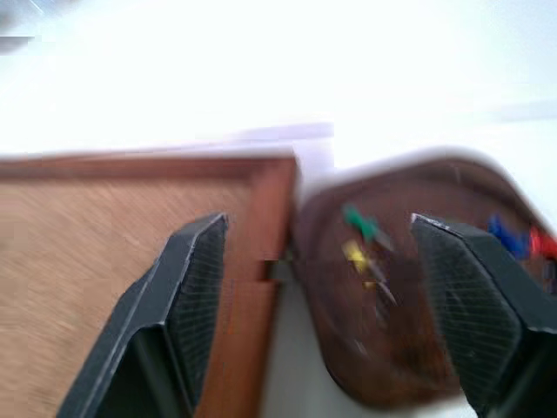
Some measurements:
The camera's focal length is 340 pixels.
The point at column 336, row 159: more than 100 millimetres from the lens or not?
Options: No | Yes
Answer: Yes
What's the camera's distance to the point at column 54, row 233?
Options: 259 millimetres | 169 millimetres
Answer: 169 millimetres
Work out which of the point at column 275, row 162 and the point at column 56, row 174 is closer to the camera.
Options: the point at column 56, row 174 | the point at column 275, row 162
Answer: the point at column 275, row 162
